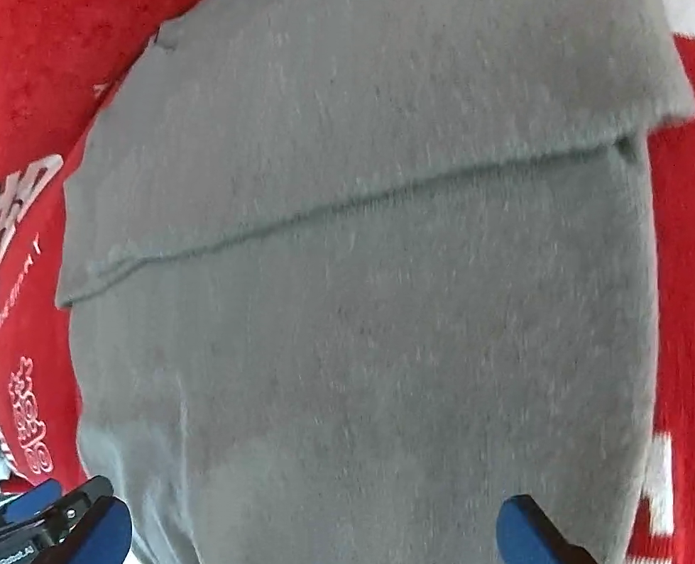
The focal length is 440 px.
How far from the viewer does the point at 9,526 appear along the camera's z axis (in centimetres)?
16.2

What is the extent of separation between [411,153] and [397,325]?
0.065 meters

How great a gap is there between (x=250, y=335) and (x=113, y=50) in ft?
0.978

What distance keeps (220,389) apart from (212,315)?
3.8cm

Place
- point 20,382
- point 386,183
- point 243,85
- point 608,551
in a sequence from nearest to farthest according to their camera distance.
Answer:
point 608,551 → point 386,183 → point 243,85 → point 20,382

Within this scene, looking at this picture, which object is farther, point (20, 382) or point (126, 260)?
point (20, 382)

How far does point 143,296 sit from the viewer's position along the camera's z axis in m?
0.257

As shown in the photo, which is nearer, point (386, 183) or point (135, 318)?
point (386, 183)

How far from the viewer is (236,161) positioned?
21.8cm

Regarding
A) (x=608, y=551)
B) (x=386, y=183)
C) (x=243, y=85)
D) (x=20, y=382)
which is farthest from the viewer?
(x=20, y=382)

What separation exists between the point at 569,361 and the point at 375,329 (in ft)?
0.230

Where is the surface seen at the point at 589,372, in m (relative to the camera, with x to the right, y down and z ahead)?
(0.074, 0.024, 0.114)

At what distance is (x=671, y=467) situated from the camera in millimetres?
96

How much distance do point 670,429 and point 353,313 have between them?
4.71 inches

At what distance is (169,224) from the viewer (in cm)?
23.9

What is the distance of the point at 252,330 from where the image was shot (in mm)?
194

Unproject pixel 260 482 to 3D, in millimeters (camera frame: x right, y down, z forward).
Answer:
(-39, 91, 180)

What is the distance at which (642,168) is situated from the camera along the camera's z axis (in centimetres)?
11.0

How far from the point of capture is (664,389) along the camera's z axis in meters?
0.101

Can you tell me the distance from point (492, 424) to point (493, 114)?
107mm

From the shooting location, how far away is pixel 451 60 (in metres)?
0.153

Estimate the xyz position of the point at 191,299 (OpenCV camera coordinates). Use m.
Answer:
(-0.084, 0.008, 0.225)

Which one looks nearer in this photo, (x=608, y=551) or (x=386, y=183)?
(x=608, y=551)
